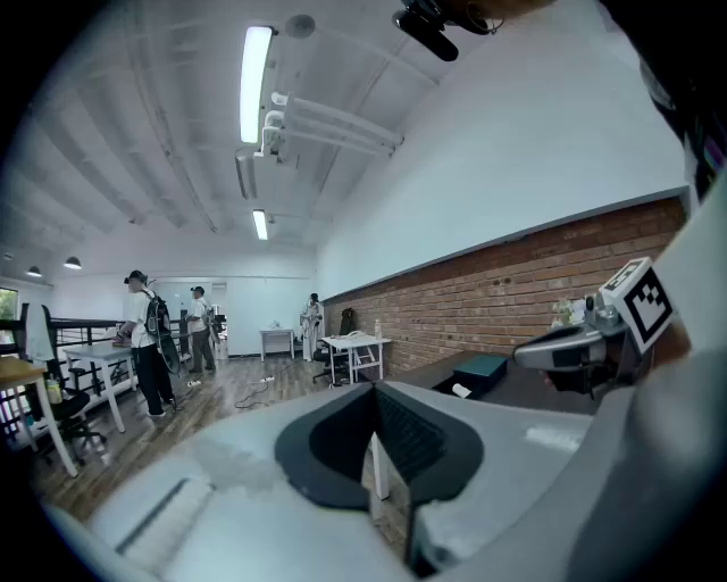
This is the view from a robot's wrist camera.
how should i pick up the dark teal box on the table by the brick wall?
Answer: grip it gently by two opposite sides and lift it straight up so it stays level.
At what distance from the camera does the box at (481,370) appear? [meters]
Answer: ~0.6 m
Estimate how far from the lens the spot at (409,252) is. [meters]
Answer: ~1.4 m
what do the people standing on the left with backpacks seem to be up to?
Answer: standing and working near the tables
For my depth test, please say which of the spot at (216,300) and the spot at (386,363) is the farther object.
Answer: the spot at (216,300)
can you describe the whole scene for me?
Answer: it's a big indoor workspace with a white sloped ceiling, long ceiling lights and a wood-look floor. a brick wall runs along the right, with white tables further back and a couple of people in caps standing on the left. a gripper with a black and white marker cube shows on the right side.
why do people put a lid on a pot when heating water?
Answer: the lid traps heat and steam, so the water boils faster and uses less energy.
